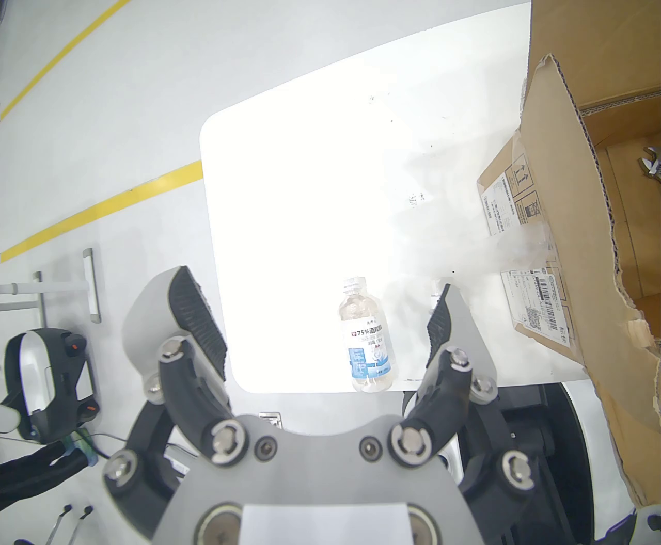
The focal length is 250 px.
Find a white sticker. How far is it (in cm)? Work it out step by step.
Location: (363, 334)
Endpoints: (360, 318), (372, 378)
Apparent span = √((372 − 360)² + (378 − 318)²) = 61 px
Actual span ≈ 9.0 cm
Depth = focal length × actual span / apparent span = 250 × 9.0 / 61 = 36.9 cm
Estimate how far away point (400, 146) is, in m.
0.408
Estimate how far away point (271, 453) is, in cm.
5.9
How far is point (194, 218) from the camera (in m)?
1.306
